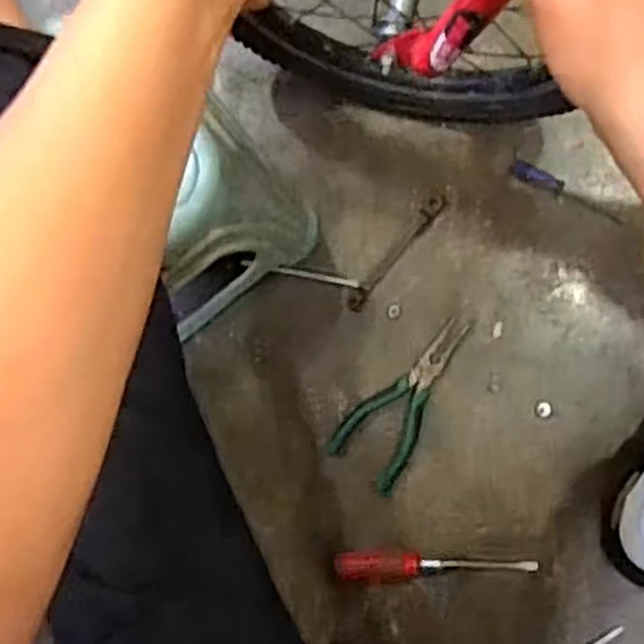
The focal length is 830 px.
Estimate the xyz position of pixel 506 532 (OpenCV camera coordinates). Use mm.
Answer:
(182, 207, 816)

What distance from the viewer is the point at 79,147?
0.247 m

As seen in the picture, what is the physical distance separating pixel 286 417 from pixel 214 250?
226mm

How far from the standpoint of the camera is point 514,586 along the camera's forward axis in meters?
0.812

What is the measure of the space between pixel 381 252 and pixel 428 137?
0.124 metres

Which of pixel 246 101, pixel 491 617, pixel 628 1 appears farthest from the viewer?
pixel 246 101

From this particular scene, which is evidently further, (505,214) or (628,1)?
(505,214)

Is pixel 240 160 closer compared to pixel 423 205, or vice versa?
pixel 240 160

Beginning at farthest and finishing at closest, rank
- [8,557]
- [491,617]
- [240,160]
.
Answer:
[491,617], [240,160], [8,557]

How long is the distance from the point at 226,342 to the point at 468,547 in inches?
12.56

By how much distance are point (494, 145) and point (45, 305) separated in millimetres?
689

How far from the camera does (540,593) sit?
812 mm

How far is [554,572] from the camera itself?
0.815m

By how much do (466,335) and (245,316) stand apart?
0.226m

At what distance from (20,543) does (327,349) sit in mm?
622

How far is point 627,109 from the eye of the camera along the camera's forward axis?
1.107ft

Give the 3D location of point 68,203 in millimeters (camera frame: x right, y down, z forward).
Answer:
(-74, -35, 242)

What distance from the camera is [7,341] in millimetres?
232

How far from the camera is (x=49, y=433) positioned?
0.239 metres

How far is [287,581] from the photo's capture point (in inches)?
32.35

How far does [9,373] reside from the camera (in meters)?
0.232

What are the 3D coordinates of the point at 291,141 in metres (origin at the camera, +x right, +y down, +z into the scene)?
(-0.032, -0.192, 0.888)

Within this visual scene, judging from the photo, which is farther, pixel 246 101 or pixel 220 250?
pixel 246 101
